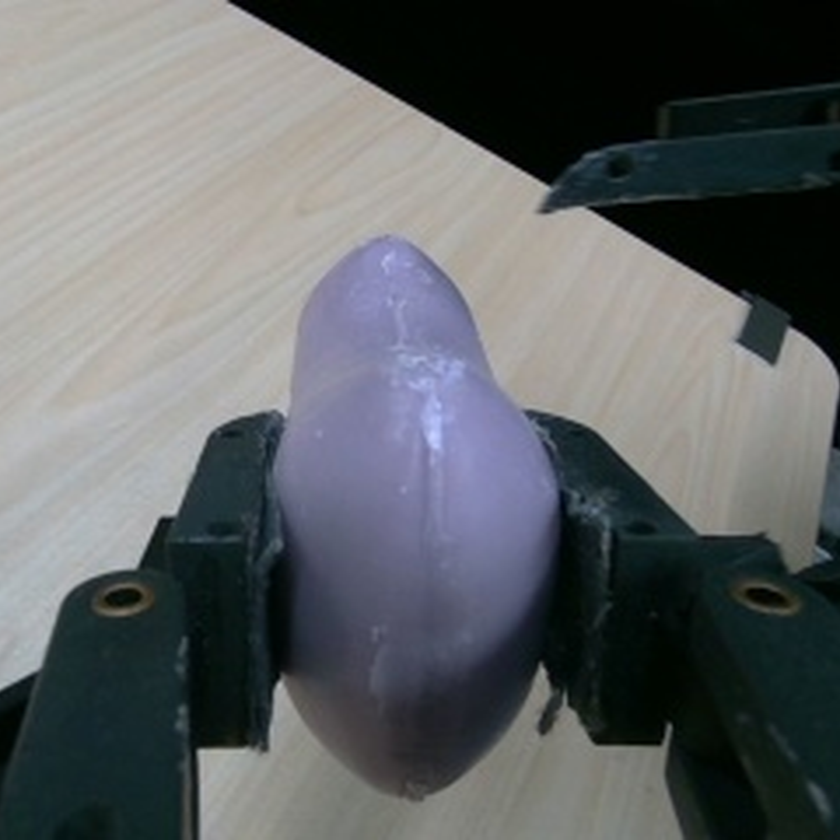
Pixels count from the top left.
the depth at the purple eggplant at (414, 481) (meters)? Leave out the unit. 0.074
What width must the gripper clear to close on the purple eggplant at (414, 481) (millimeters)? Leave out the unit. 29
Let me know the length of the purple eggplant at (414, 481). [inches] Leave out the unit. 2.9
